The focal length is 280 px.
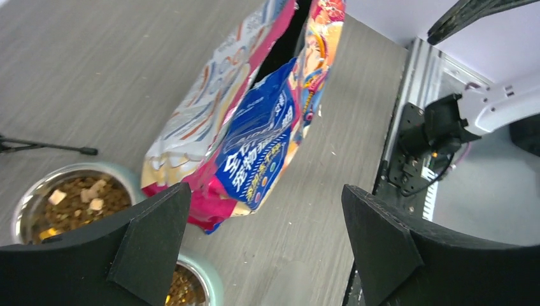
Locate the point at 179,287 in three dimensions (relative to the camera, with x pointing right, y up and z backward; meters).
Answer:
(-0.121, -0.178, -0.365)

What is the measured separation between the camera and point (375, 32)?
0.663m

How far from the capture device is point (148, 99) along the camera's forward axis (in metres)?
0.458

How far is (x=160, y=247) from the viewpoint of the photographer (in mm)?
108

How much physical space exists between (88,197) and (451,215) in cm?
64.4

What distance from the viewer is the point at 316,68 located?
0.336 m

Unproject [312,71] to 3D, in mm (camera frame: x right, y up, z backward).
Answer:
(53, 101, -336)

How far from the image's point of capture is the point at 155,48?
0.490m

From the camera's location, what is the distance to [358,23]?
656 millimetres

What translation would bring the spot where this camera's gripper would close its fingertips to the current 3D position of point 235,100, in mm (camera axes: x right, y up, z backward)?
(-18, 50, -15)

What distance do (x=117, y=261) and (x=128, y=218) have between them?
1.7 centimetres

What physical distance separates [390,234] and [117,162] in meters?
0.425

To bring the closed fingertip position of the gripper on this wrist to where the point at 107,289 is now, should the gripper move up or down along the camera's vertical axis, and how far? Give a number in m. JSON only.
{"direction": "down", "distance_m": 0.018}

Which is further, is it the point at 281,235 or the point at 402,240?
the point at 281,235

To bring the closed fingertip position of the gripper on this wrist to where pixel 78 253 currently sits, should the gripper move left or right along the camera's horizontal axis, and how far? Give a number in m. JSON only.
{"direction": "left", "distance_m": 0.040}

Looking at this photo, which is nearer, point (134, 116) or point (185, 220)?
point (185, 220)

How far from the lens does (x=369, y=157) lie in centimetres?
54.7

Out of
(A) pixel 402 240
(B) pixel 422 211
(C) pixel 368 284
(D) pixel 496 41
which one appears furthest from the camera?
(D) pixel 496 41

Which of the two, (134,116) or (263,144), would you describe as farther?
(134,116)

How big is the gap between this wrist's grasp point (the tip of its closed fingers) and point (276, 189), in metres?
0.327

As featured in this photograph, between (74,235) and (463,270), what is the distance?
0.098 meters

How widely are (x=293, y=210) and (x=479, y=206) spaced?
425 mm

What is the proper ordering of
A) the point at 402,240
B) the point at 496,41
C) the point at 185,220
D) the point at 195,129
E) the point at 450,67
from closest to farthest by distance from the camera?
the point at 402,240 < the point at 185,220 < the point at 195,129 < the point at 496,41 < the point at 450,67

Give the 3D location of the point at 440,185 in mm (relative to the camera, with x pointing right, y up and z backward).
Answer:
(358, -66, -572)

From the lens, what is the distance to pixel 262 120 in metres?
0.192

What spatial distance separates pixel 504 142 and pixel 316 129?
0.503 meters

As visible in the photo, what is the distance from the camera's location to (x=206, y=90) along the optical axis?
339mm
